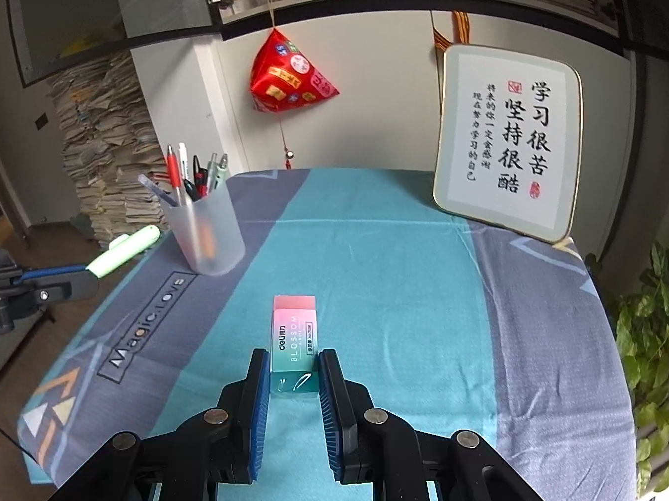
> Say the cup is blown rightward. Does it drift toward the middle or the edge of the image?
The middle.
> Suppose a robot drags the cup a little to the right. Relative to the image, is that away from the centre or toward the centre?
Toward the centre.
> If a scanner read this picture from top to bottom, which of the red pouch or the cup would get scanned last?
The cup.
